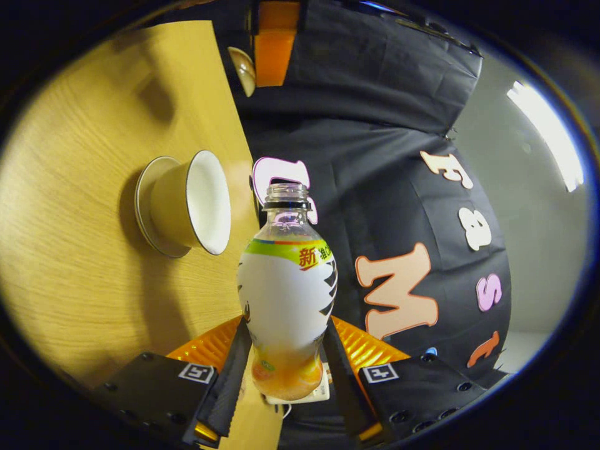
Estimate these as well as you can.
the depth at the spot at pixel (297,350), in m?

0.104 meters

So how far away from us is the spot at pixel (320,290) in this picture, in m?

0.106 meters

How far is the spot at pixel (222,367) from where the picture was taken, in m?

0.070 meters

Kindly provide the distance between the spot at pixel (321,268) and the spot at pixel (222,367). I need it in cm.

8.3 centimeters

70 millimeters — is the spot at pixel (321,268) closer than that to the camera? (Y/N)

N

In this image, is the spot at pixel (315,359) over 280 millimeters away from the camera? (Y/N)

N

